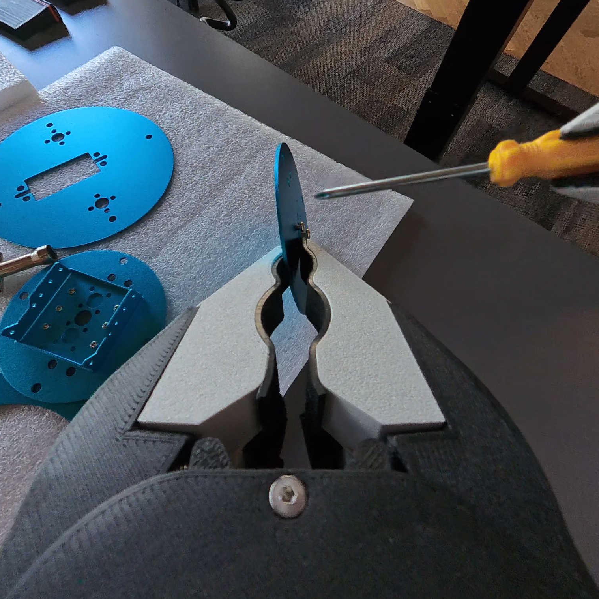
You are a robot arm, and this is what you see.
Q: Distance, the square bracket at (79, 322) to the dark table at (514, 347) in m? Reply in plain English.
A: Straight-line distance, the square bracket at (79, 322) to the dark table at (514, 347): 0.232 m.
Q: quick check: the small blue disc at (289, 199) or the rectangular cut-out at (75, 178) closer to cam? Answer in a sentence.
A: Of the rectangular cut-out at (75, 178) and the small blue disc at (289, 199), the one nearer the lens is the small blue disc.
Q: Please tell me the depth of point (526, 413) as seen from the camera. (Unit: m) Answer in a sentence.
A: Point (526, 413) sits 0.166 m from the camera.
